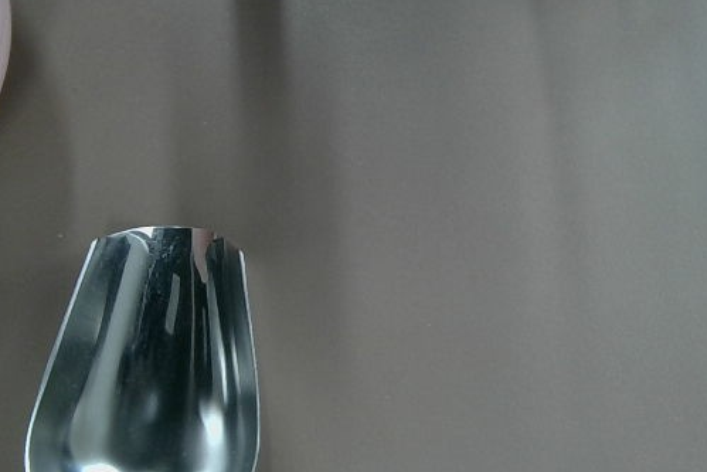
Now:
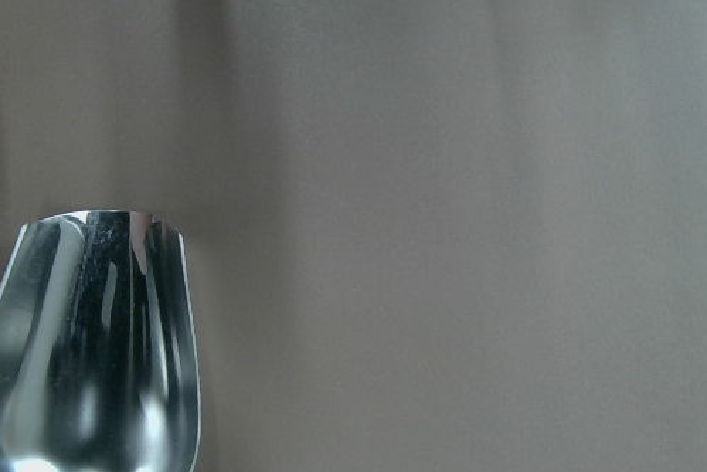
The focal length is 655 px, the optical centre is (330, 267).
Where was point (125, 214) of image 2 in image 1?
[187, 231]
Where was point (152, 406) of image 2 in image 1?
[212, 414]
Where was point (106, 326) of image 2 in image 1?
[170, 337]
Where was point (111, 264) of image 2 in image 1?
[174, 277]
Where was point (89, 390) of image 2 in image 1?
[151, 398]
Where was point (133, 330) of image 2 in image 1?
[195, 342]
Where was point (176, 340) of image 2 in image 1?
[235, 352]
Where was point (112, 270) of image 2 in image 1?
[176, 282]
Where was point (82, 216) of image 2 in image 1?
[149, 231]
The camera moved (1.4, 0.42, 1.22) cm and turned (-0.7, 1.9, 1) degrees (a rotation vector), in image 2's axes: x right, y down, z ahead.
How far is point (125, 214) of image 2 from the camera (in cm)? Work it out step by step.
In image 1: (187, 231)
Lens distortion: small
With the camera's turn undone = (187, 231) rotated by (0.7, -1.9, -1) degrees = (163, 225)
Disparity in x = 163 − 125 = 38 px
Pixels from centre = 163 − 330 = -167 px
Depth = (focal length × move right − pixels from centre × move ahead) ÷ disparity = (655 × 1.4 − (-167) × 1.22) ÷ 38 = (917 − (-203.74)) ÷ 38 = 1120.74 ÷ 38 = 29.5 cm
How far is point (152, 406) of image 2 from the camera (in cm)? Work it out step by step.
In image 1: (212, 414)
Lens distortion: small
With the camera's turn undone = (212, 414) rotated by (0.7, -1.9, -1) degrees = (192, 409)
Disparity in x = 192 − 152 = 40 px
Pixels from centre = 192 − 330 = -138 px
Depth = (focal length × move right − pixels from centre × move ahead) ÷ disparity = (655 × 1.4 − (-138) × 1.22) ÷ 40 = (917 − (-168.36)) ÷ 40 = 1085.36 ÷ 40 = 27.1 cm
